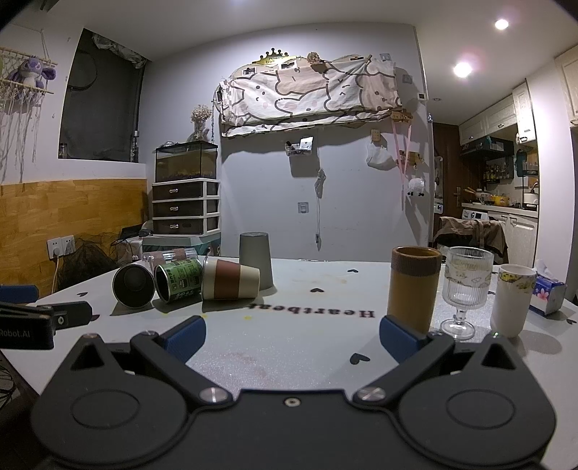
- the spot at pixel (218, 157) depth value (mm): 1413
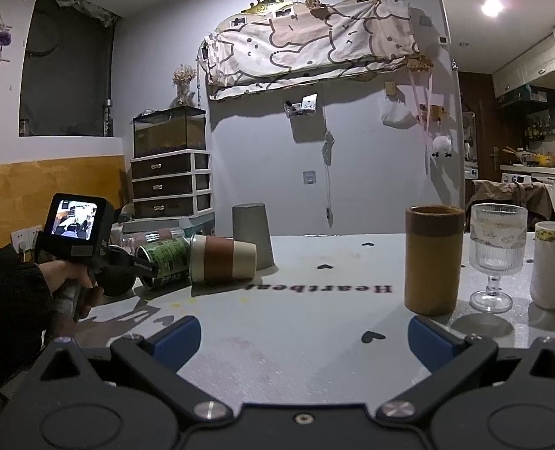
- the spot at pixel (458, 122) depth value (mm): 1159
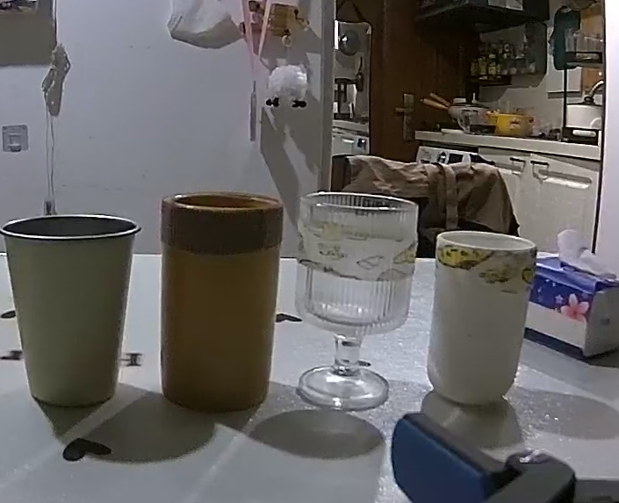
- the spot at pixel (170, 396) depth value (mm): 384
